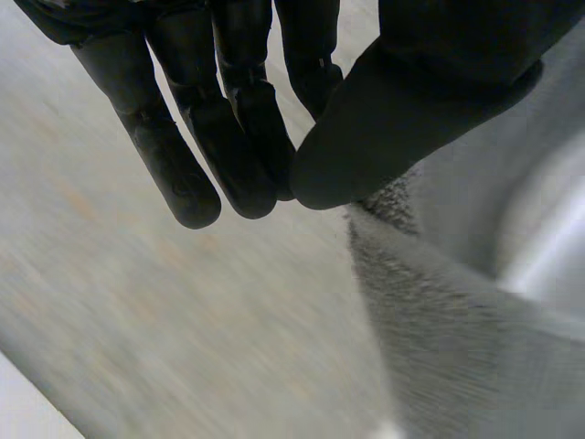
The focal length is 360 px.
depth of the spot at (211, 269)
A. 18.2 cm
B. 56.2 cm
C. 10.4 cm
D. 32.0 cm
B
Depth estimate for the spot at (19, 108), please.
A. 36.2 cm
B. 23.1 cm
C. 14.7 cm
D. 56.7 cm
D
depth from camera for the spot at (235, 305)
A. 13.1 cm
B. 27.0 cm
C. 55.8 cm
C
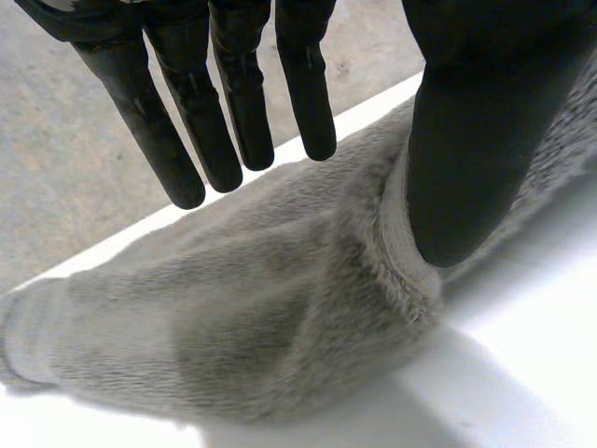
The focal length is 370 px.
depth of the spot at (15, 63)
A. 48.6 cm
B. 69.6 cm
A
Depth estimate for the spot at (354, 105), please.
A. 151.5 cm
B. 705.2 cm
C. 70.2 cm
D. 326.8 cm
C
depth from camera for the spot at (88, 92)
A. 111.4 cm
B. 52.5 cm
B
